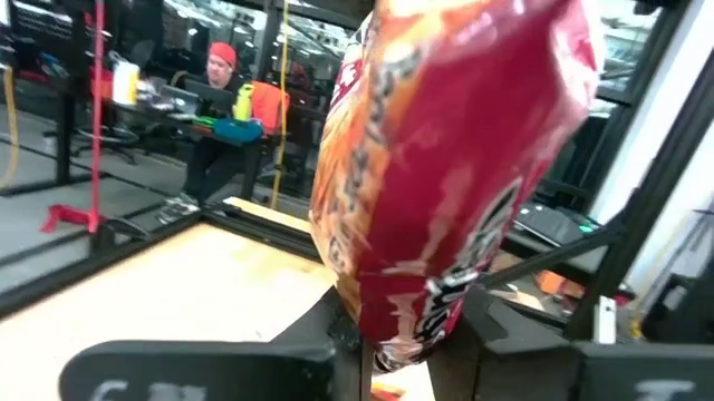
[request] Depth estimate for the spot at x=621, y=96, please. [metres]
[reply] Around 3.20 m.
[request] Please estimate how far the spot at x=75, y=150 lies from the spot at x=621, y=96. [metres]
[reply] About 4.78 m.
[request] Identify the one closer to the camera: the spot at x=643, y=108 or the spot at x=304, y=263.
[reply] The spot at x=304, y=263 is in front.
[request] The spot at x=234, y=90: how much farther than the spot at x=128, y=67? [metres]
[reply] Looks like 0.38 m.
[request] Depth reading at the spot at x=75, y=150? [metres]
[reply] I'd estimate 3.01 m.
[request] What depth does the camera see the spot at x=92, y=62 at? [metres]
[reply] That's 1.92 m.
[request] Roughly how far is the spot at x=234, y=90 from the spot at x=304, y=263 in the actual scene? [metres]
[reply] 2.02 m
